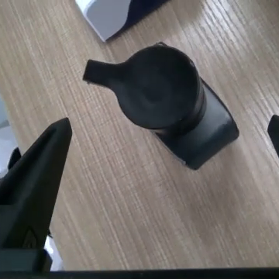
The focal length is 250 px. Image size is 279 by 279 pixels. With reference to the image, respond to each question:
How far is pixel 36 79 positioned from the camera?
25.8 cm

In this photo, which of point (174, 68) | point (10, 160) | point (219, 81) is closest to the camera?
point (174, 68)

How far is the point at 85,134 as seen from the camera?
0.804ft

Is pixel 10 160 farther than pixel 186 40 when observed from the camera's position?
Yes

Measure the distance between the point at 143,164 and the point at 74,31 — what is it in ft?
0.48

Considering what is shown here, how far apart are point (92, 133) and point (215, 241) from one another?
14.5 centimetres

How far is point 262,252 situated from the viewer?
0.646 ft

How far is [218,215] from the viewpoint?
8.18 inches

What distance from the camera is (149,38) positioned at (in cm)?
23.0

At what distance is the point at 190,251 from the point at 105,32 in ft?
0.67

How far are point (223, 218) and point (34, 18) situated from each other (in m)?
0.26

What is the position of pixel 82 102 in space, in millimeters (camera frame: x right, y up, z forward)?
(-55, 36, 246)

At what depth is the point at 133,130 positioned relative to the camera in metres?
0.23

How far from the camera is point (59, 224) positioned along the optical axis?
246 millimetres

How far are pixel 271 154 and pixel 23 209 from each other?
18.8 cm

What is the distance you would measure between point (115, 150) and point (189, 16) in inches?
5.36

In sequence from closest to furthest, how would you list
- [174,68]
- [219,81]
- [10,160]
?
[174,68], [219,81], [10,160]

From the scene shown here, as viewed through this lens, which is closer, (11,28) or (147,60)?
(147,60)

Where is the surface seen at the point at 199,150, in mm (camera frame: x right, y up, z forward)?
(29, -5, 122)

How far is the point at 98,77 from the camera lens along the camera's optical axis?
103mm

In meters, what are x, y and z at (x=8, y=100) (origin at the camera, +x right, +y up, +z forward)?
(-0.136, 0.041, 0.266)

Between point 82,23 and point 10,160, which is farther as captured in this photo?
point 10,160

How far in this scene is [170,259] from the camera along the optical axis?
21.6cm
